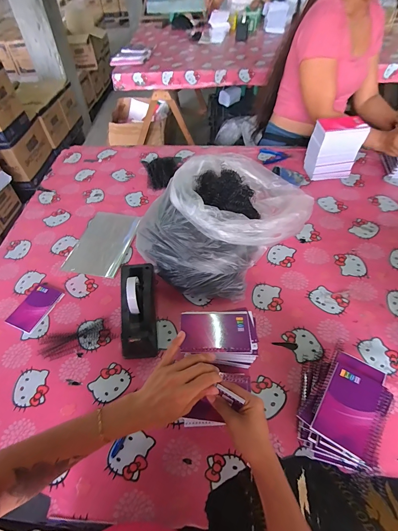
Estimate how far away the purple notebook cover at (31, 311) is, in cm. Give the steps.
Endpoints: (53, 287), (16, 328)
Actual span ≈ 14.3 cm
Apparent span = √((53 - 16)² + (328 - 287)²) = 55 px
Focal length ≈ 270 px
Distance from the camera = focal length × actual span / apparent span = 270 × 14.3 / 55 = 70.2 cm
